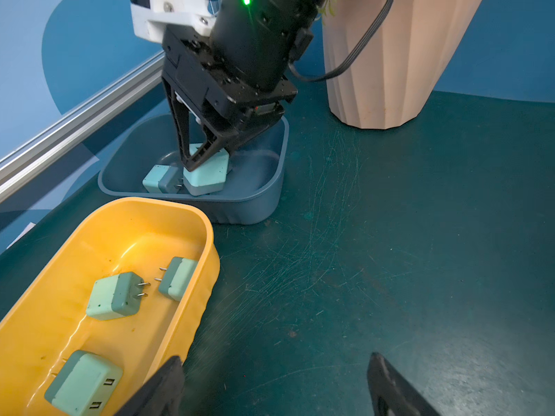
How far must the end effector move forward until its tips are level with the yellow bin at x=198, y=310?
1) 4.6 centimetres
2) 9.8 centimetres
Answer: 2
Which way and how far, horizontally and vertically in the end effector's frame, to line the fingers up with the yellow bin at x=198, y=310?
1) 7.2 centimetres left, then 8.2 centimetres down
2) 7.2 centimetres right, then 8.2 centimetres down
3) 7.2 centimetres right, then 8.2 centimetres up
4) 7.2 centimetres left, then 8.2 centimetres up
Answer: 1
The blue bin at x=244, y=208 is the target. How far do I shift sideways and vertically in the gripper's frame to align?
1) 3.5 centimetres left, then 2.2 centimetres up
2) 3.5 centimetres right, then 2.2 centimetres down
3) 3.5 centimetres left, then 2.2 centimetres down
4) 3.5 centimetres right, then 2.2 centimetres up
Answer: 3
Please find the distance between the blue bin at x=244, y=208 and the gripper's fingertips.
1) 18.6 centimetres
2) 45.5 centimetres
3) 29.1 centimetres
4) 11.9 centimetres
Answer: 1
